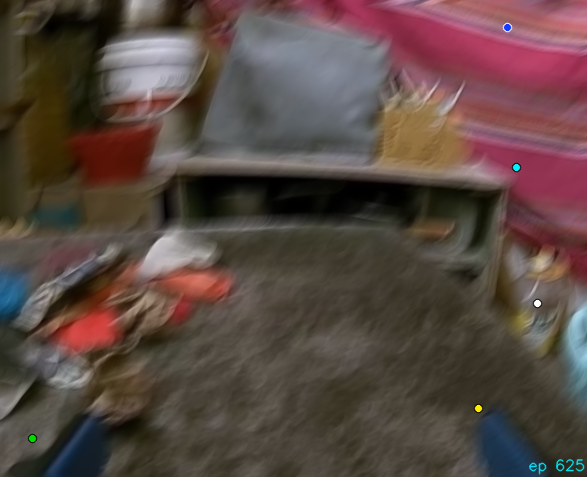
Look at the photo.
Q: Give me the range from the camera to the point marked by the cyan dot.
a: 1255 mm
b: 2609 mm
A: a
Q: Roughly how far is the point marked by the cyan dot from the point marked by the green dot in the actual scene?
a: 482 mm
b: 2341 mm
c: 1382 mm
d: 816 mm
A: c
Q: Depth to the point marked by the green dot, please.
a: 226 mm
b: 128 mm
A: a
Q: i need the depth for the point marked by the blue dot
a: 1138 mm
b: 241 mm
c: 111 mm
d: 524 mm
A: a
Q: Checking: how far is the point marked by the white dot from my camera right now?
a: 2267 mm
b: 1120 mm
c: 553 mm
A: b
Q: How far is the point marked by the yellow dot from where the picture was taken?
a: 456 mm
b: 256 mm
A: b
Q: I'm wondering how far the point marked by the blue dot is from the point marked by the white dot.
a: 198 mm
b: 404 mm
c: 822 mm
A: c
